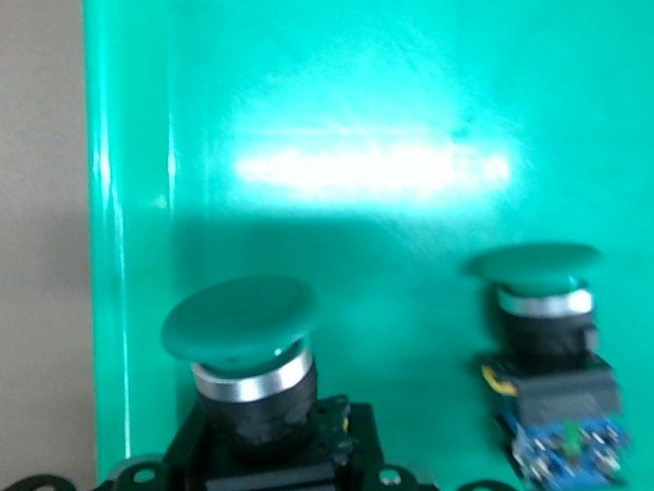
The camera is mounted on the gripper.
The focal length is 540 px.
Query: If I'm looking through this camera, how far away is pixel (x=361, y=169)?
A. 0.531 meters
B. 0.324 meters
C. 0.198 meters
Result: C
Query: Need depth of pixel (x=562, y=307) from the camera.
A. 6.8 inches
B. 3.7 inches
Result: A
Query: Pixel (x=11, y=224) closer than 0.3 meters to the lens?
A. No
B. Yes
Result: B
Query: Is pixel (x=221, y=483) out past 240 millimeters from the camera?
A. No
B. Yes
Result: A
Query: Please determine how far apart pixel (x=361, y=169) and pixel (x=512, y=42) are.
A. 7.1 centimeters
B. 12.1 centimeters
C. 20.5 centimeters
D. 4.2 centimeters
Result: A
